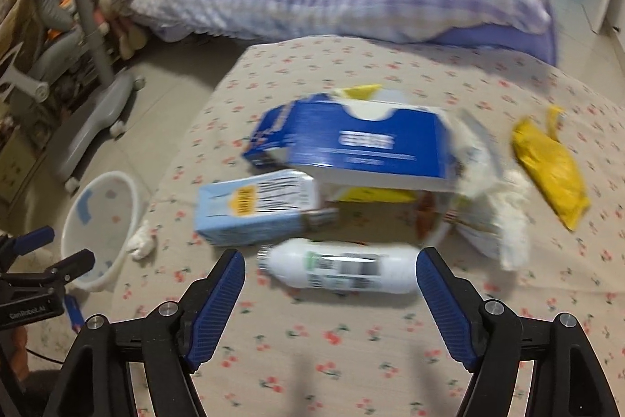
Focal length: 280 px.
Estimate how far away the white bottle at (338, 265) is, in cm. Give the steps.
Real span ~ 3.6 cm
Endpoints: (337, 293), (339, 241)
Apparent span = sqrt((339 - 337)**2 + (293 - 241)**2) = 52 px
Depth = focal length * real span / apparent span = 280 * 3.6 / 52 = 19.4 cm
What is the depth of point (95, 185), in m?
0.332
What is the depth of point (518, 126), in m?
0.246
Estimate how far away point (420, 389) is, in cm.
15.3
